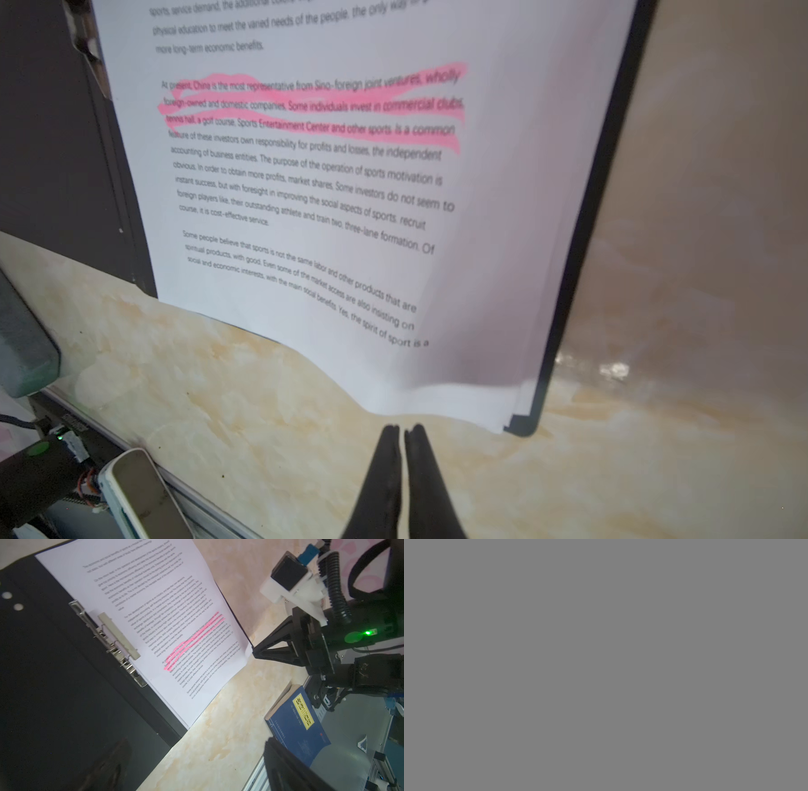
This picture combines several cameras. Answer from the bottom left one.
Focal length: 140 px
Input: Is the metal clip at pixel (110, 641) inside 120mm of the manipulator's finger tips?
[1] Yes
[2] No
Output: [2]
